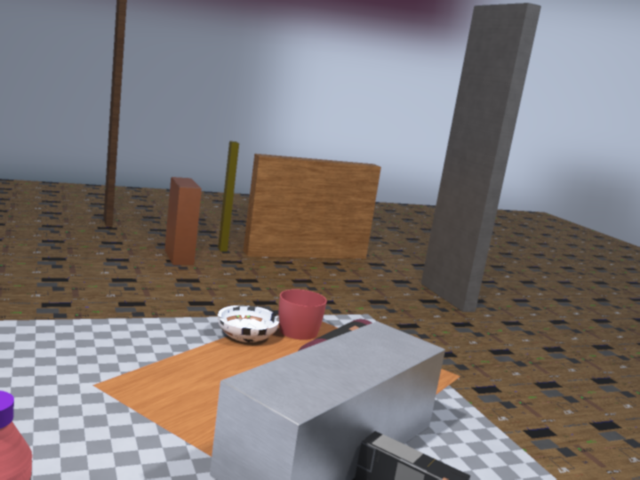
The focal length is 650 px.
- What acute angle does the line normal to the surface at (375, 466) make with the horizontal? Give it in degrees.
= 0
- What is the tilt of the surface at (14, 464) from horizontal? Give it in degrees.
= 63
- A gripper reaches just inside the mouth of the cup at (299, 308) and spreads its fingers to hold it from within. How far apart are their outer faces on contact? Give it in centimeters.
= 7
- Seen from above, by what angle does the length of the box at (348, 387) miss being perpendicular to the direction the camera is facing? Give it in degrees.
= 51
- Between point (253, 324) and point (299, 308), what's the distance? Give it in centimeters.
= 8
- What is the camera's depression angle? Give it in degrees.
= 15
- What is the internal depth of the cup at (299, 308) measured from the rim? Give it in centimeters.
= 5
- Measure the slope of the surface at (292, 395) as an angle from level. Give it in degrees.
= 0
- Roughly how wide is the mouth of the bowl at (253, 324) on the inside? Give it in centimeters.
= 8
